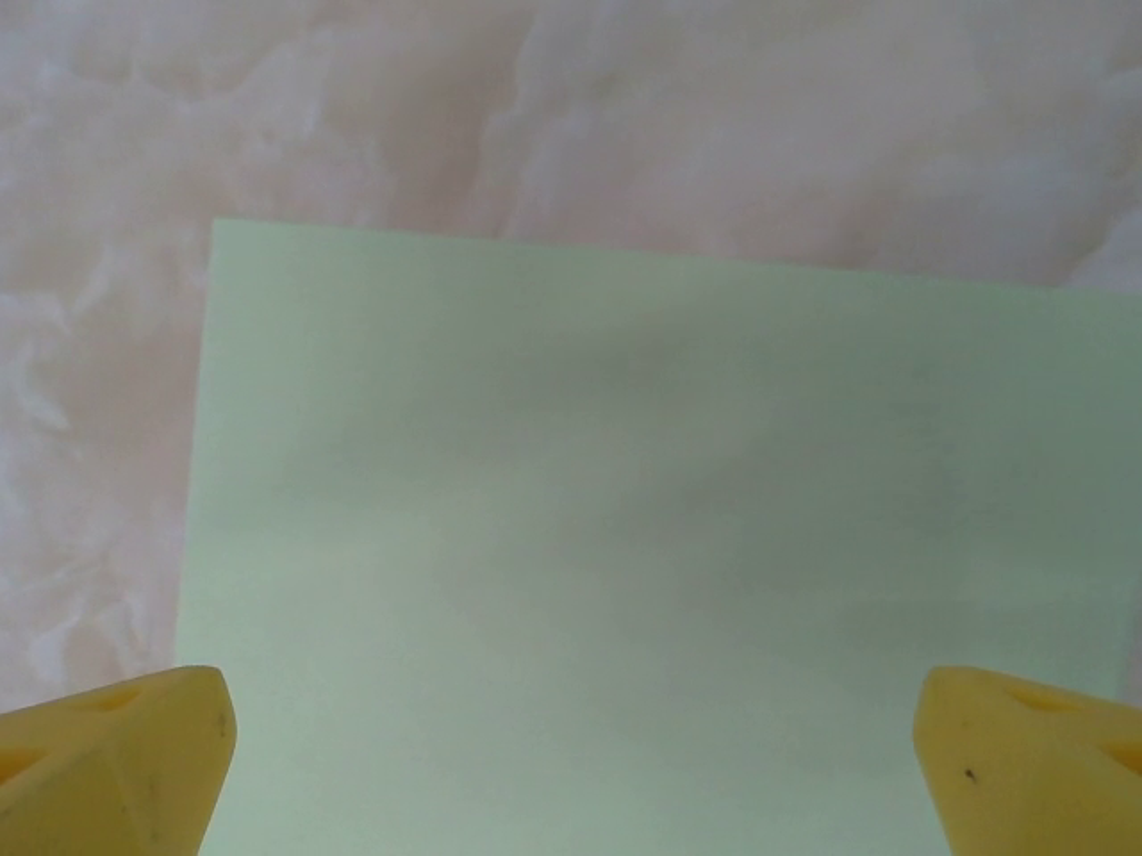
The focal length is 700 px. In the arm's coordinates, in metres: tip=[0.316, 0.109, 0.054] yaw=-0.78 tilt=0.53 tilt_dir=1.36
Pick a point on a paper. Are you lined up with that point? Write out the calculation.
Paper: at (589, 551)
Going straight down, the gripper lands at: (641, 619)
Offset right in the picture ≈ -0.010 m
Offset up in the picture ≈ 0.013 m
Picture right, in the arm's axes = (cos(yaw), sin(yaw)) = (cos(-0.78), sin(-0.78)) = (0.711, -0.703)
Picture up, in the arm's axes = (-sin(yaw), cos(yaw)) = (0.703, 0.711)
Move = offset right * picture right + offset up * picture up = -0.010 * (0.711, -0.703) + 0.013 * (0.703, 0.711) = (0.002, 0.016) m
Goal = tip + move = (0.316, 0.109) + (0.002, 0.016) = (0.318, 0.125) m
Length of the move = sqrt(0.002^2 + 0.016^2) = 0.016 m
Lined up (within 0.02 m)? 0.016 < 0.02, so yes
